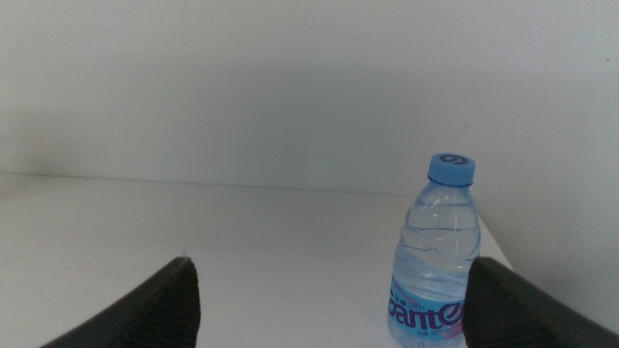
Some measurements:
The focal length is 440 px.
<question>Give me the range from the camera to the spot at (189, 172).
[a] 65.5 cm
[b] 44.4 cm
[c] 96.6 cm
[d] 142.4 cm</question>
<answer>a</answer>
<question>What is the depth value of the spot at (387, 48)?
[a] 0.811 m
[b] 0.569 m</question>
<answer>b</answer>
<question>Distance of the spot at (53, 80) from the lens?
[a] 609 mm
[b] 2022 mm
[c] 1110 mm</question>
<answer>a</answer>
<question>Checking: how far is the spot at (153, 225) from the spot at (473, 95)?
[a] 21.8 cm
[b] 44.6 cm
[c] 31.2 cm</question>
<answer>b</answer>
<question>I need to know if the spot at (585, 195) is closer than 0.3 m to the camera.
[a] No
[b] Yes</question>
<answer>a</answer>
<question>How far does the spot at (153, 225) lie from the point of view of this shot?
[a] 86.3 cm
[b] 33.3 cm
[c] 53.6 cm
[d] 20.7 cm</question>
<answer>c</answer>
